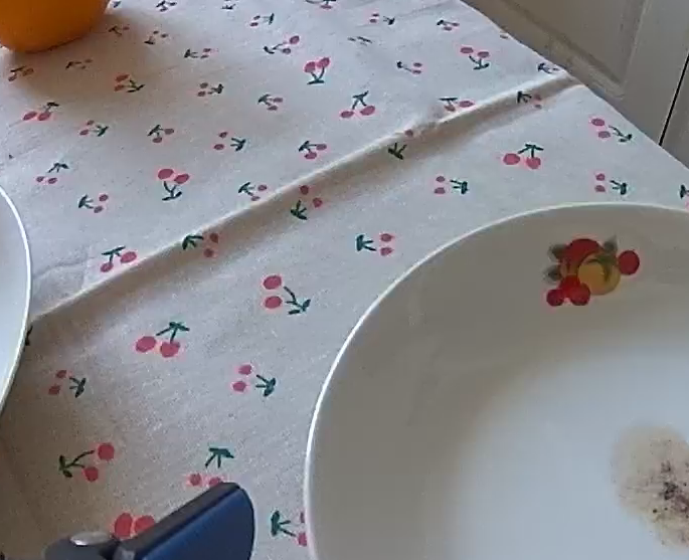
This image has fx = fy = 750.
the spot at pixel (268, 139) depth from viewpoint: 29.5 cm
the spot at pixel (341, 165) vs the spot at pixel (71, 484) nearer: the spot at pixel (71, 484)
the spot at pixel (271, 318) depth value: 23.7 cm
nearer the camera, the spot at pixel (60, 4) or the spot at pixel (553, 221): the spot at pixel (553, 221)
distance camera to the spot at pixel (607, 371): 21.0 cm
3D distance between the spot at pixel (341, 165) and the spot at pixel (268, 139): 3.8 cm
